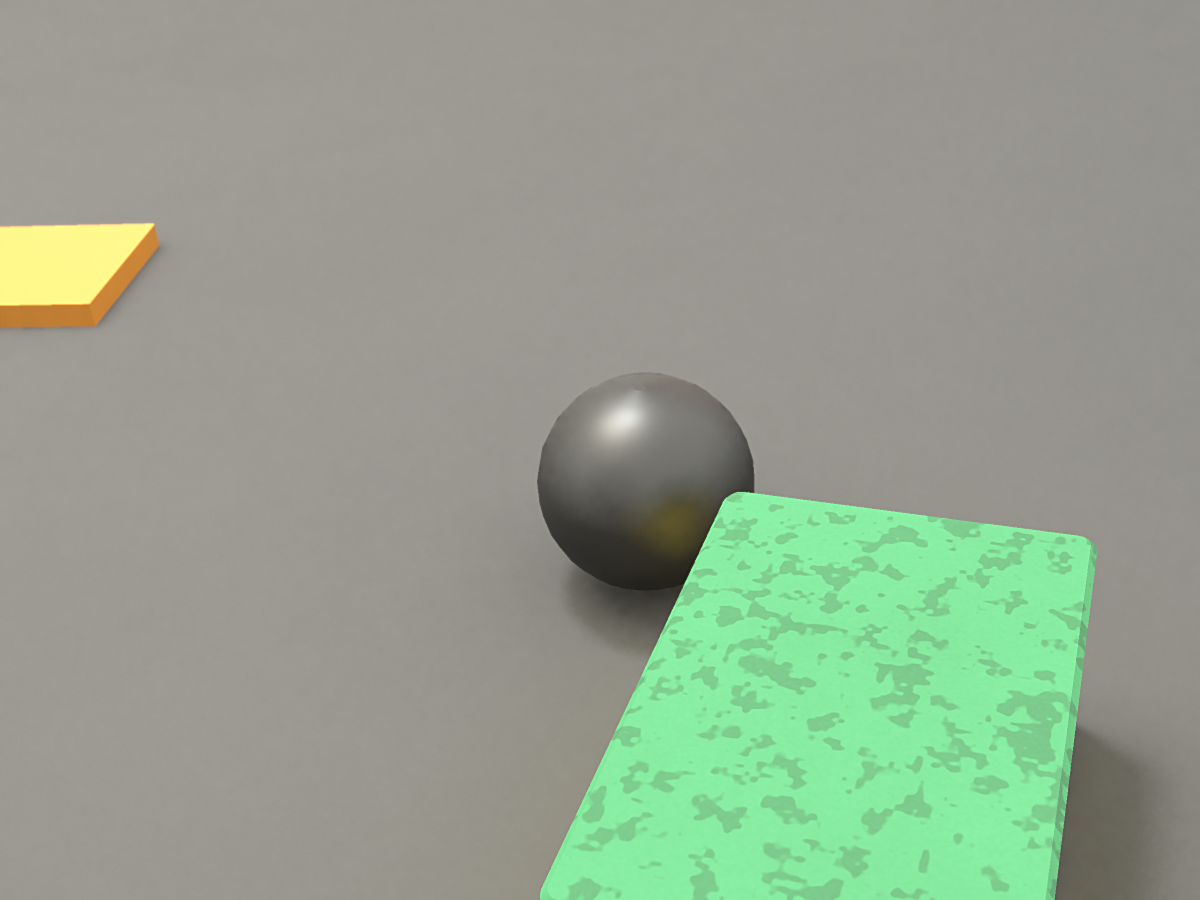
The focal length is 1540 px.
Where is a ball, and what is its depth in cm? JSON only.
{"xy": [640, 478], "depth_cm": 26.3}
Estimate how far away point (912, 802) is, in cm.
18.9
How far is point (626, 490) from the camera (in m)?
0.26
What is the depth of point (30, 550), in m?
0.31
